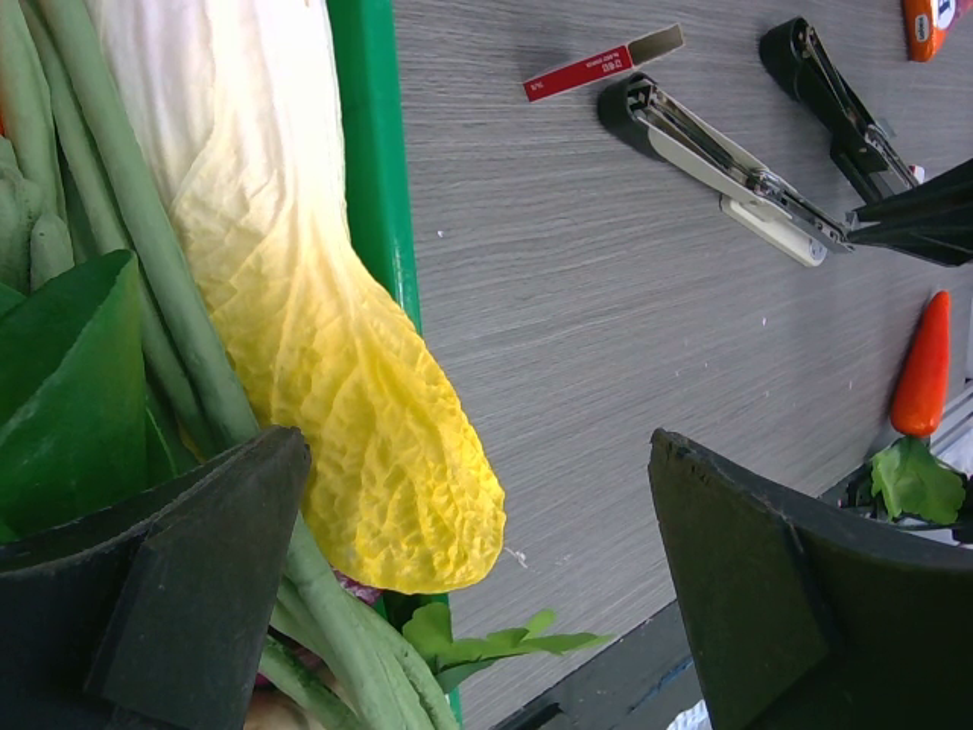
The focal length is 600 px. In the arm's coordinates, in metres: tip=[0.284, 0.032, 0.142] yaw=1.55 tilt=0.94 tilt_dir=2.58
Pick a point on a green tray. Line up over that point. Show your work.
Green tray: pixel (362, 23)
Spot straight below the gripper: (419, 422)
Gap right in the picture ≈ 0.001 m
Gap up in the picture ≈ 0.123 m
Picture right, in the arm's axes = (cos(yaw), sin(yaw)) = (cos(1.55), sin(1.55)) = (0.021, 1.000)
Picture up, in the arm's axes = (-sin(yaw), cos(yaw)) = (-1.000, 0.021)
Move = gap right × picture right + gap up × picture up = 0.001 × (0.021, 1.000) + 0.123 × (-1.000, 0.021) = (-0.123, 0.004) m
New position = tip + move = (0.284, 0.032) + (-0.123, 0.004) = (0.161, 0.036) m
Distance to move = √((-0.123)² + 0.004²) = 0.123 m
Lined up to begin with (within 0.02 m)? 0.123 ≥ 0.02, so no
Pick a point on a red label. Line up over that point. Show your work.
Red label: pixel (610, 61)
Spot straight below the gripper: (419, 422)
Gap right in the picture ≈ 0.120 m
Gap up in the picture ≈ 0.140 m
Picture right, in the arm's axes = (cos(yaw), sin(yaw)) = (cos(1.55), sin(1.55)) = (0.021, 1.000)
Picture up, in the arm's axes = (-sin(yaw), cos(yaw)) = (-1.000, 0.021)
Move = gap right × picture right + gap up × picture up = 0.120 × (0.021, 1.000) + 0.140 × (-1.000, 0.021) = (-0.137, 0.123) m
New position = tip + move = (0.284, 0.032) + (-0.137, 0.123) = (0.147, 0.155) m
Distance to move = √((-0.137)² + 0.123²) = 0.184 m
Lined up to begin with (within 0.02 m)? 0.184 ≥ 0.02, so no
